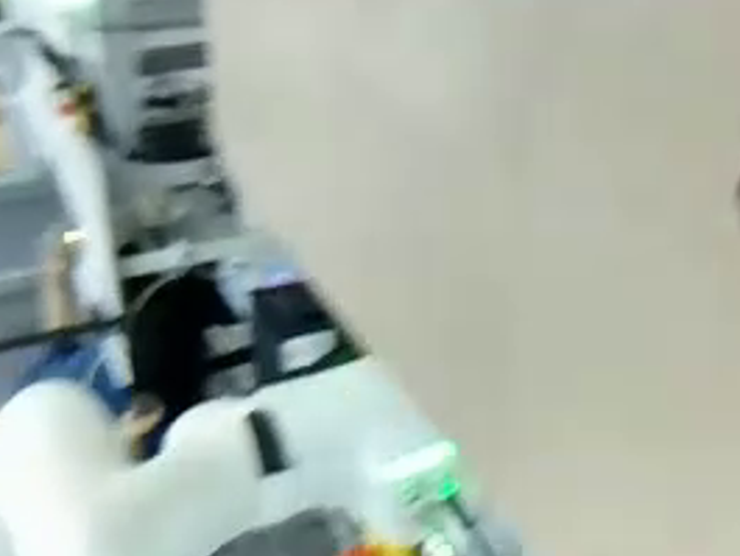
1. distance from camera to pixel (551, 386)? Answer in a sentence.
From where the picture was taken, pixel (551, 386) is about 45.0 centimetres away.
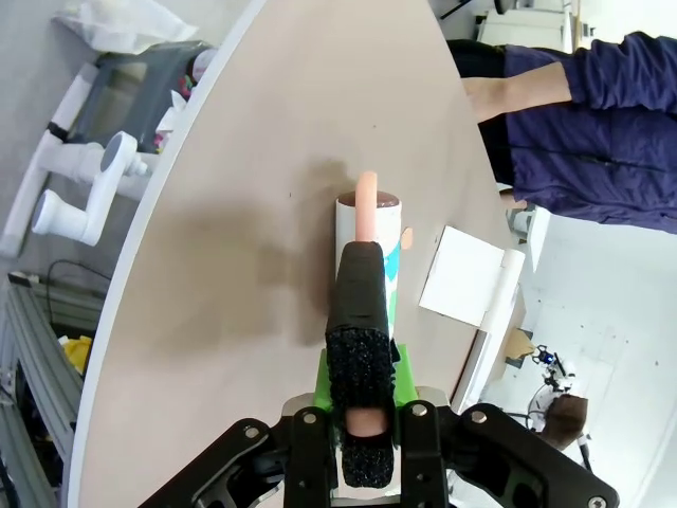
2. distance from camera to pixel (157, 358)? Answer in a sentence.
From where the picture was taken, pixel (157, 358) is about 17.3 centimetres away.
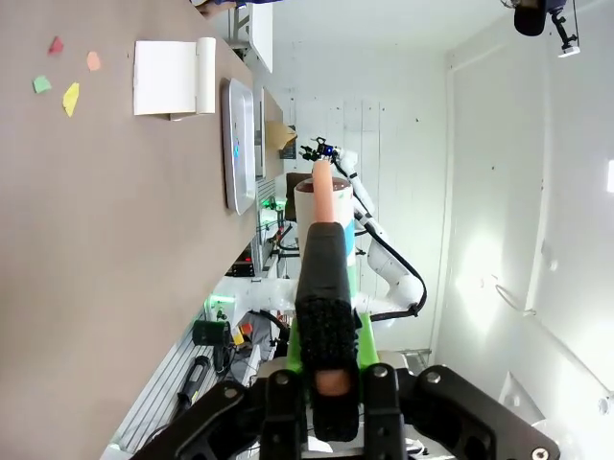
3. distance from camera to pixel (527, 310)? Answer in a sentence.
From where the picture was taken, pixel (527, 310) is about 239.8 centimetres away.
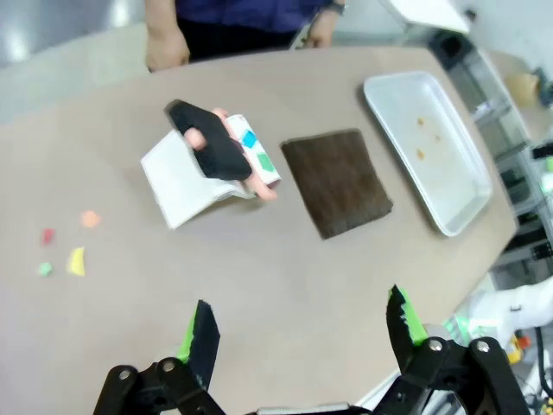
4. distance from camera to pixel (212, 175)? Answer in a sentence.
From where the picture was taken, pixel (212, 175) is about 27.1 centimetres away.
